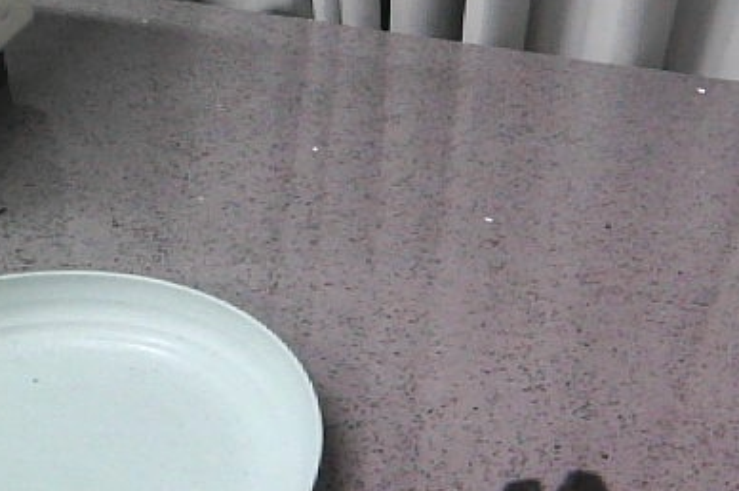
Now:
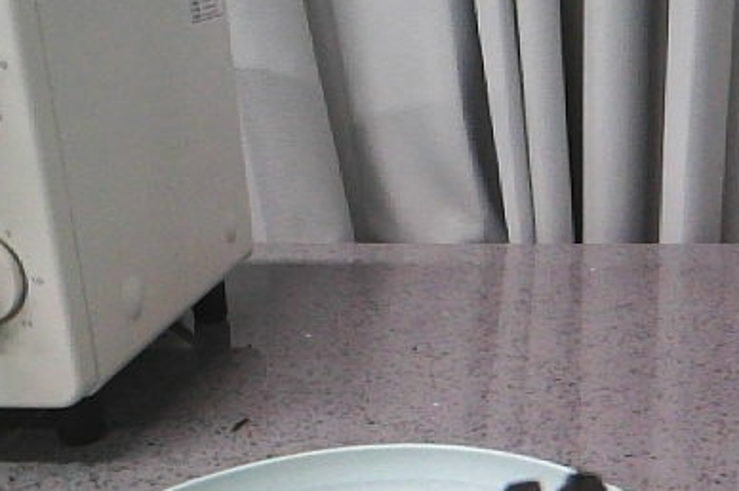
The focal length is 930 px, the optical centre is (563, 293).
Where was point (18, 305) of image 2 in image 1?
out of view
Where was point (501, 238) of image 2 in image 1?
[307, 11]
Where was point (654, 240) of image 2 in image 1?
[457, 32]
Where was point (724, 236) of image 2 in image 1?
[526, 36]
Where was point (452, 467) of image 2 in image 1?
[155, 295]
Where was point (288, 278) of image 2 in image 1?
[78, 37]
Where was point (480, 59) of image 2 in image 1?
out of view
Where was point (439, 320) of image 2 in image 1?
[212, 112]
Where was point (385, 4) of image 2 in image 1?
out of view
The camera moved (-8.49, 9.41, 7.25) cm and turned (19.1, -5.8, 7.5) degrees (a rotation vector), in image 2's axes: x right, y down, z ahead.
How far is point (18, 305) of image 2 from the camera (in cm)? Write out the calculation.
Match in image 1: out of view, so can't triangulate
Depth ≈ 33.1 cm
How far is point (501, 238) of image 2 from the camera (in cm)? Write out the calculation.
Match in image 1: (307, 11)
Lens distortion: small
Without the rotation = (307, 11) rotated by (-19.1, 5.8, -7.5) degrees = (401, 359)
Disparity in y = 359 − 238 = 121 px
Pixels from centre = 359 − 293 = 66 px
Depth = (focal length × move down − pixels from centre × move ahead) / disparity = (930 × 9.41 − 66 × 7.25) / 121 = (8751.3 − 478.5) / 121 = 8272.8 / 121 = 68.4 cm
